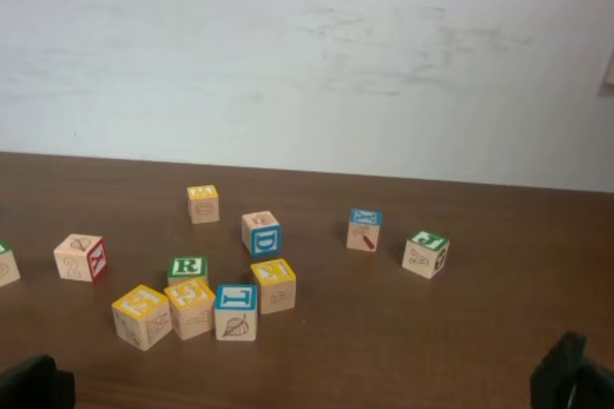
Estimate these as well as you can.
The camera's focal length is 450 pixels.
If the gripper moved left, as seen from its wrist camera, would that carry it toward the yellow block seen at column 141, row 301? yes
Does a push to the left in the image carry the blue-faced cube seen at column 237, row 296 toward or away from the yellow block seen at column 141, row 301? toward
